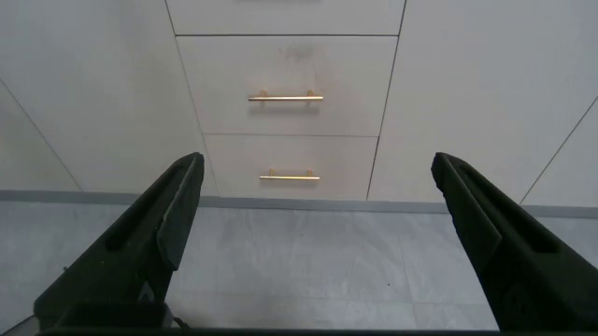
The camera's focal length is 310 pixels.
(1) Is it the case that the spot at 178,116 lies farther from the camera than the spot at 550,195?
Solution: Nope
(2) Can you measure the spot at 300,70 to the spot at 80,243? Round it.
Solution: Approximately 0.84 metres
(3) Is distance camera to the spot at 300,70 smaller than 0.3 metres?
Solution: Nope
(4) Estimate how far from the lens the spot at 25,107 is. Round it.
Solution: Approximately 0.72 metres
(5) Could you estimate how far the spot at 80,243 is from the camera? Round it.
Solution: Approximately 0.92 metres
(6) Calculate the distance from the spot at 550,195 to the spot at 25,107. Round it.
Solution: Approximately 1.42 metres
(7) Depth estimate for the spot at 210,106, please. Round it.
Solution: Approximately 0.69 metres
